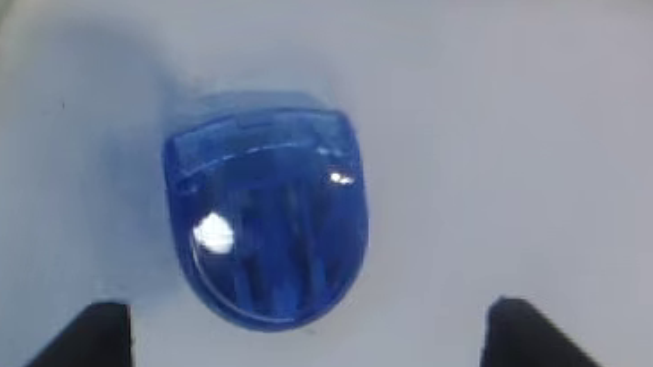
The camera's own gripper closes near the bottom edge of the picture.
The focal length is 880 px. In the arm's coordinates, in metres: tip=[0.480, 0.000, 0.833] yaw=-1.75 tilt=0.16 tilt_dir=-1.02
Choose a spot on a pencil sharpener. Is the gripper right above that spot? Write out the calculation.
Pencil sharpener: pixel (265, 206)
Spot straight below the gripper: (278, 246)
Error right in the picture ~ -0.002 m
Error up in the picture ~ 0.008 m
Picture right, in the arm's axes = (cos(yaw), sin(yaw)) = (cos(-1.75), sin(-1.75)) = (-0.178, -0.984)
Picture up, in the arm's axes = (-sin(yaw), cos(yaw)) = (0.984, -0.178)
Move = error right * picture right + error up * picture up = -0.002 * (-0.178, -0.984) + 0.008 * (0.984, -0.178) = (0.008, 0.001) m
Goal = tip + move = (0.480, 0.000) + (0.008, 0.001) = (0.488, 0.001) m
Distance to move = sqrt(0.008**2 + 0.001**2) = 0.008 m
Lined up (within 0.02 m)? 0.008 < 0.02, so yes
